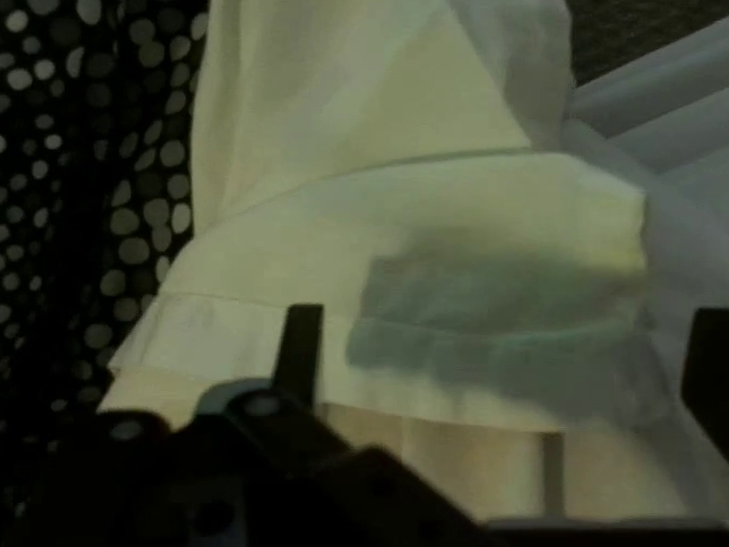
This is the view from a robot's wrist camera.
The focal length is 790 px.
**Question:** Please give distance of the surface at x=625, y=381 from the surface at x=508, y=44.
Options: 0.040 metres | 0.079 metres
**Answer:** 0.079 metres

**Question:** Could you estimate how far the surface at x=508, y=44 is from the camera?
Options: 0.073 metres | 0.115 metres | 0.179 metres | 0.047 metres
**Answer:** 0.179 metres

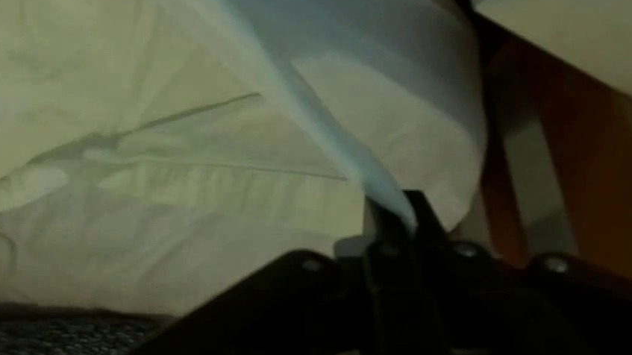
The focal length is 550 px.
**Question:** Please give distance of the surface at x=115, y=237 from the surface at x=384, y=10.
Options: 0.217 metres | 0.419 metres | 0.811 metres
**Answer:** 0.419 metres

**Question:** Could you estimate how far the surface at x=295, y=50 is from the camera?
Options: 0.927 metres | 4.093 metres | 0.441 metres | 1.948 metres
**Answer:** 0.441 metres

